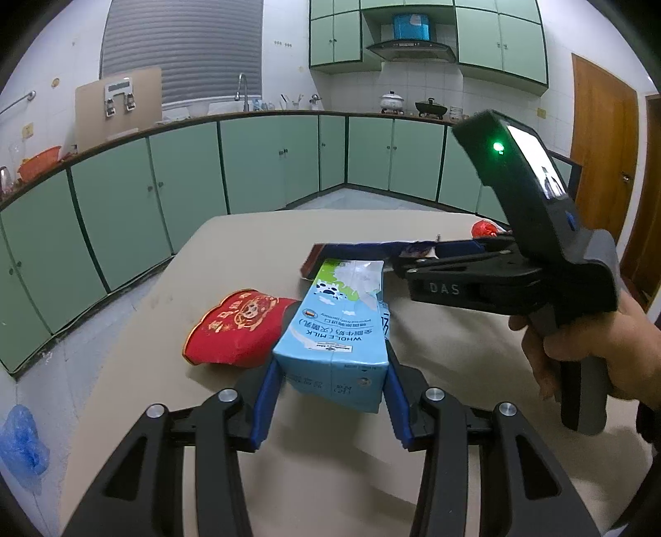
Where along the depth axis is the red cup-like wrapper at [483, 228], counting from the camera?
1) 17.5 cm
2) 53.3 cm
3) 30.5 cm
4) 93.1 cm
3
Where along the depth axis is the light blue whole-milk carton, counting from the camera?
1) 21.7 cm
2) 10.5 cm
2
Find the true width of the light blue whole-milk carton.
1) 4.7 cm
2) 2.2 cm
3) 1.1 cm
1
